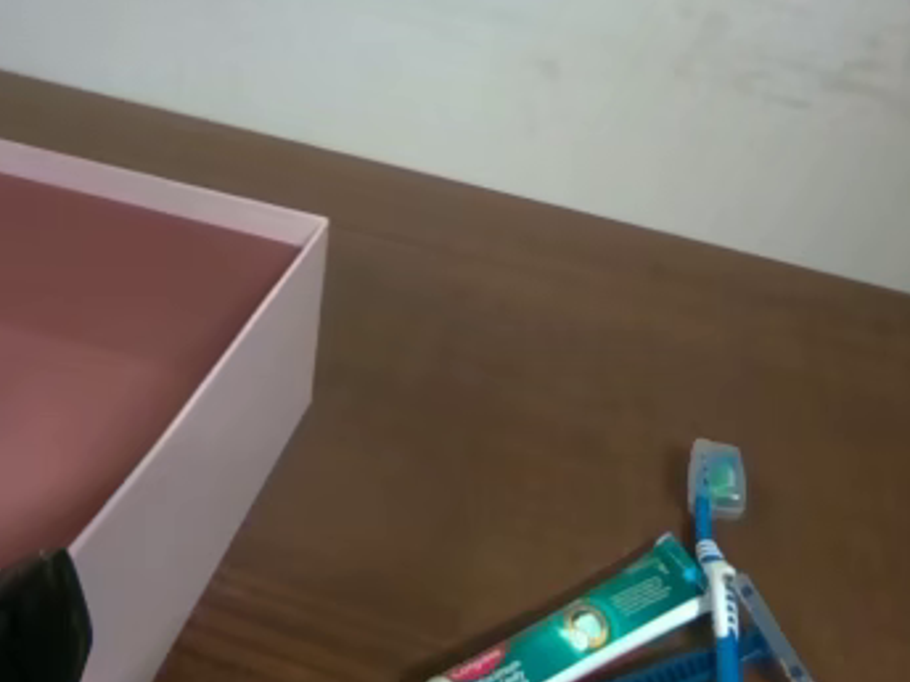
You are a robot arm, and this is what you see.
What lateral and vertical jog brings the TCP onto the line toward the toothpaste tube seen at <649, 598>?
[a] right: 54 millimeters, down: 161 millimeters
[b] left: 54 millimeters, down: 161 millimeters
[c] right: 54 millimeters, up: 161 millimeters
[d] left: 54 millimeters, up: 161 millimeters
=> [a] right: 54 millimeters, down: 161 millimeters
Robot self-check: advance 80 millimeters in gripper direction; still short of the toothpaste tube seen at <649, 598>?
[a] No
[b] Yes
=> [b] Yes
